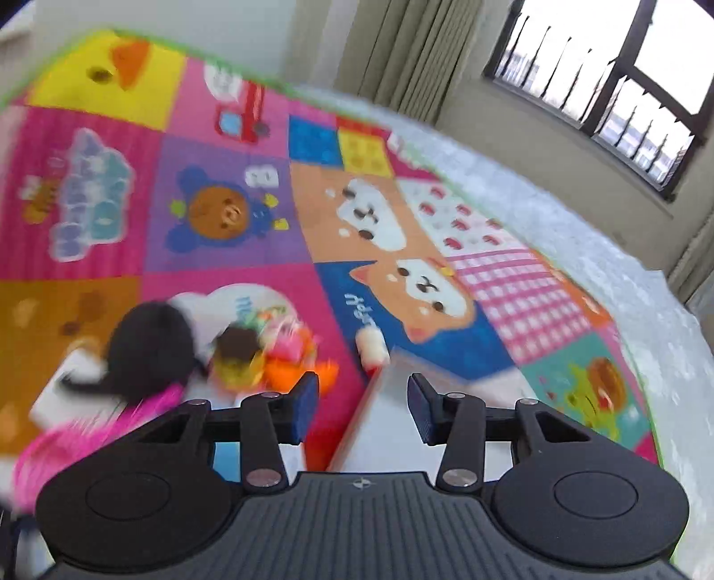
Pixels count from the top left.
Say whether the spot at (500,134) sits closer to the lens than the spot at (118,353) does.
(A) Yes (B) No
(B)
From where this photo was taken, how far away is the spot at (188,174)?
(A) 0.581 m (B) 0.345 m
(B)
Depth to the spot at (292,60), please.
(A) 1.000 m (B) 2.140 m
(A)
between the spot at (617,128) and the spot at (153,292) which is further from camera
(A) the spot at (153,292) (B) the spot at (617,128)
(B)
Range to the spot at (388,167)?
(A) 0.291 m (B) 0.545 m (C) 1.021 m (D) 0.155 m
(B)
